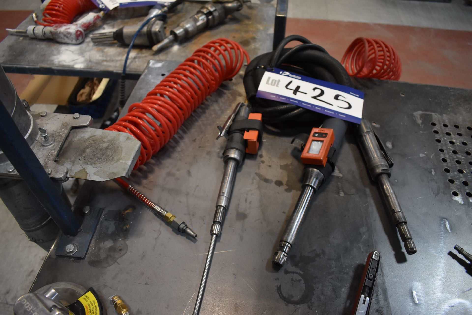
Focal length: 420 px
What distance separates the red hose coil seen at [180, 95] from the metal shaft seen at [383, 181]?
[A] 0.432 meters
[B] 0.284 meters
A
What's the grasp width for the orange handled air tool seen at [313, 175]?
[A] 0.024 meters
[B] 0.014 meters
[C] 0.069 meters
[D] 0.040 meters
D
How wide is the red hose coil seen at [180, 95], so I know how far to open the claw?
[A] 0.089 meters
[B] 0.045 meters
A
